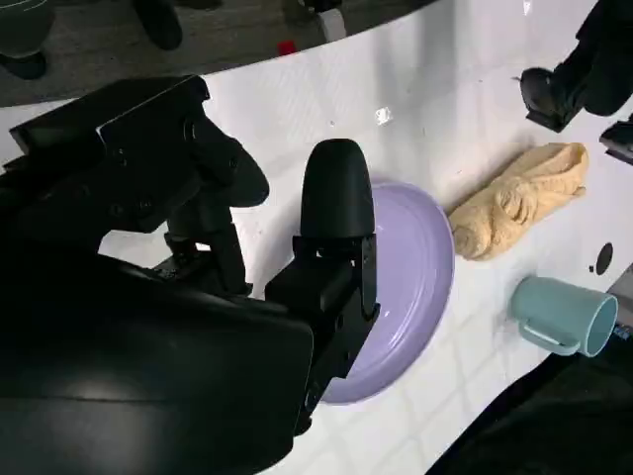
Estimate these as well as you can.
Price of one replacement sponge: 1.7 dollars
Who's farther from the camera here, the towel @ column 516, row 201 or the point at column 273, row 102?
the towel @ column 516, row 201
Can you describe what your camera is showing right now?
I can see black gripper parts over a white surface with a purple plate, a bundled yellowish cloth and a light teal mug on it.
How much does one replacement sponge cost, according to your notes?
One replacement sponge costs 1.7 dollars.
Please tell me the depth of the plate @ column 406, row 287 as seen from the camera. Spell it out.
sixteen inches
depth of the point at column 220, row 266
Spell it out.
five inches
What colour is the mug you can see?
The mug is a light teal colour.
